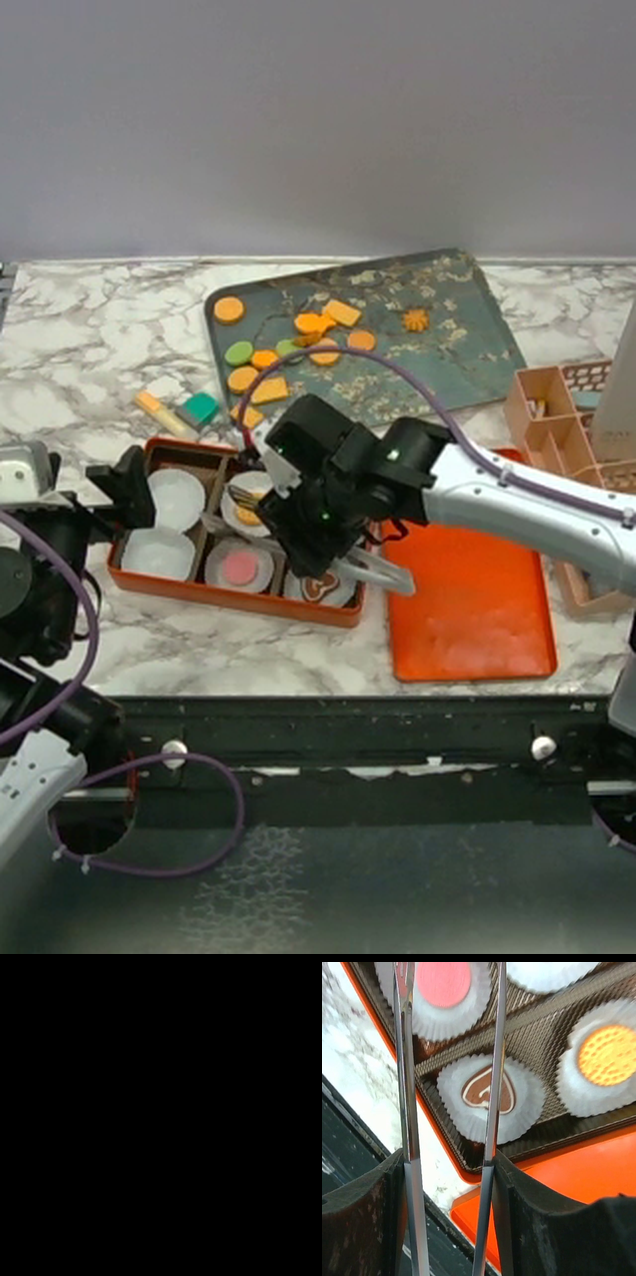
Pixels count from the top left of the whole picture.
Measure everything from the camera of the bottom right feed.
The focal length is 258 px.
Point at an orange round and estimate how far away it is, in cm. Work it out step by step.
Location: (610, 1053)
Opposite edges: (590, 1034), (631, 1075)
Apparent size = √((631 - 590)² + (1075 - 1034)²) = 58 px
Physical size ≈ 4.8 cm
Distance = focal length · physical size / apparent size = 258 · 4.8 / 58 = 21.4 cm
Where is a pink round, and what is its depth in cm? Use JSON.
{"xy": [443, 982], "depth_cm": 20.6}
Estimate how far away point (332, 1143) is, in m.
0.304
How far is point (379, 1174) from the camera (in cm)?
10.3
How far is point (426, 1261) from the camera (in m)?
0.123
